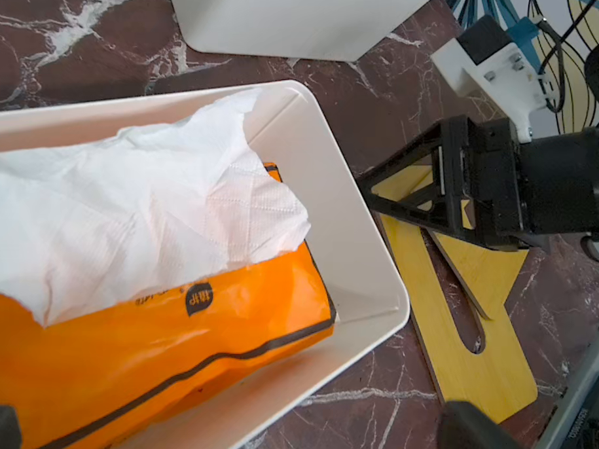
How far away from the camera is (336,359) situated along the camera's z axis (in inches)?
8.10

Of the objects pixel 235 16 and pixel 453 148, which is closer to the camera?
pixel 453 148

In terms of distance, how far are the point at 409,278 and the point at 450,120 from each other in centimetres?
15.0

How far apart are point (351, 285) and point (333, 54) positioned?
24.5 cm

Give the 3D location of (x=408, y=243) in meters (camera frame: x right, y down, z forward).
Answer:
(0.090, 0.013, 0.404)

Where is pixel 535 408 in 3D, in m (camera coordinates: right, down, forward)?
(0.196, 0.144, 0.438)

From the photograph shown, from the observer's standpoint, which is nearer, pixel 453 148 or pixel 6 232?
pixel 6 232

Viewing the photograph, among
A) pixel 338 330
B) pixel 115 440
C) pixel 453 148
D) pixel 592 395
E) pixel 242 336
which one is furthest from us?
pixel 592 395

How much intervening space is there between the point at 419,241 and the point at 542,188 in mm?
137

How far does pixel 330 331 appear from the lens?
0.226 meters

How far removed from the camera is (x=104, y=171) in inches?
5.78

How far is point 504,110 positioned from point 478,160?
0.071 m

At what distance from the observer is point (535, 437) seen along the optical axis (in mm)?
423

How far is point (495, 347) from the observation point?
43.2cm

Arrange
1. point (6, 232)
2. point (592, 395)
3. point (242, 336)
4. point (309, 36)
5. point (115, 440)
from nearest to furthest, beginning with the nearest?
1. point (6, 232)
2. point (115, 440)
3. point (242, 336)
4. point (309, 36)
5. point (592, 395)

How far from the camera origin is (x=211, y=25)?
0.991 feet

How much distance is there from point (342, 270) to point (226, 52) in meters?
0.195

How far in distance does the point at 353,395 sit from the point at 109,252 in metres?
0.218

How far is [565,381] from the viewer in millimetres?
484

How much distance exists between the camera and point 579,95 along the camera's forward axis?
65.2 centimetres

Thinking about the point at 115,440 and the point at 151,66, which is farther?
the point at 151,66

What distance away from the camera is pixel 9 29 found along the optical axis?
23.7 cm

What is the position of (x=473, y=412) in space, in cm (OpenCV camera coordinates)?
(3.3, 3.4, 9.9)
